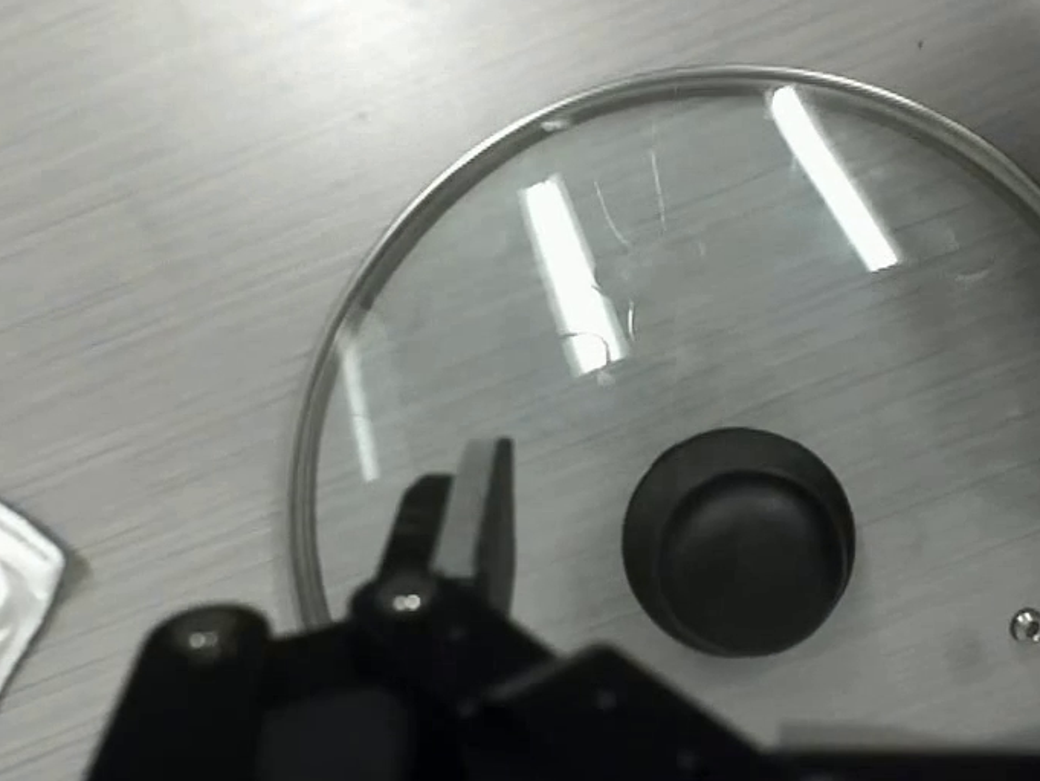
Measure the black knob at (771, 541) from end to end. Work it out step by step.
Actual span ≈ 5.7 cm
Edges: (623, 541), (852, 541)
Span in the image = 852 - 623 = 229 px
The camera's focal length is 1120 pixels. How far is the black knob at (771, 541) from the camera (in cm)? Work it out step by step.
Distance from the camera = focal length · actual span / span in the image = 1120 · 5.7 / 229 = 27.9 cm
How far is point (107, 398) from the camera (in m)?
0.32
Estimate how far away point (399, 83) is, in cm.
31.1
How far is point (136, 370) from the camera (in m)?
0.32
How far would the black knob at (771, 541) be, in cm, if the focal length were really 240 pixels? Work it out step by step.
Distance from the camera = focal length · actual span / span in the image = 240 · 5.7 / 229 = 6.0 cm
